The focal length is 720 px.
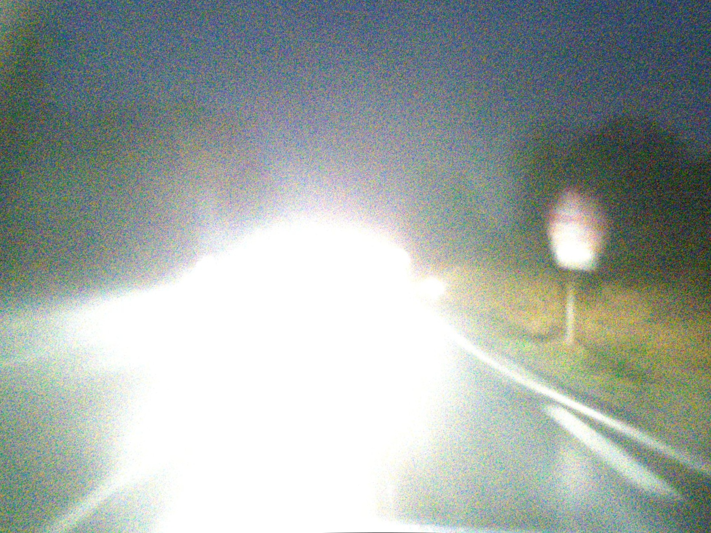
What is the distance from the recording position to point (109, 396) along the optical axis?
8609mm

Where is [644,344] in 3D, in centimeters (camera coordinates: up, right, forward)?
(-144, 559, 1373)

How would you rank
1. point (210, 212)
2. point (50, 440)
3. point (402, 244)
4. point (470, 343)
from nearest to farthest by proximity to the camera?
point (50, 440), point (470, 343), point (210, 212), point (402, 244)

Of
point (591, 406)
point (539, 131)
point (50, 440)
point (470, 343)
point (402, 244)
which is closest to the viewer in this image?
point (50, 440)

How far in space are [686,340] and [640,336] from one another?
1.69 meters

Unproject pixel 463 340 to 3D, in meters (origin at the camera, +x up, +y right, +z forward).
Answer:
(-1.52, 2.32, 15.33)

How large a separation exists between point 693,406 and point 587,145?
4949cm

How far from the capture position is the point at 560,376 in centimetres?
1063

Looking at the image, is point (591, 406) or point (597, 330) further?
point (597, 330)

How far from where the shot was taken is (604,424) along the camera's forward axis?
24.3 ft

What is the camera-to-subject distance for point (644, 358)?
12683 millimetres

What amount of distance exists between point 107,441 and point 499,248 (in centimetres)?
927

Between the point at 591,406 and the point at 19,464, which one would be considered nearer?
the point at 19,464

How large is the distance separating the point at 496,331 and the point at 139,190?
32301 millimetres

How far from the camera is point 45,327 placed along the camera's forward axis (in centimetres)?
1942

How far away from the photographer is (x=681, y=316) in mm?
15243

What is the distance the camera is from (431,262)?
76923mm

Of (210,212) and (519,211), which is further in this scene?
(210,212)

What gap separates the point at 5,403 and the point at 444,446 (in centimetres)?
512

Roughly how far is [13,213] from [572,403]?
2410 cm

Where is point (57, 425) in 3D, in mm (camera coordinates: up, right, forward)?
(-1481, -2900, 7117)

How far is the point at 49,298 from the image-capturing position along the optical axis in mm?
24909

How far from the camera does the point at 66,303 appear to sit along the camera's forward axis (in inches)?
966
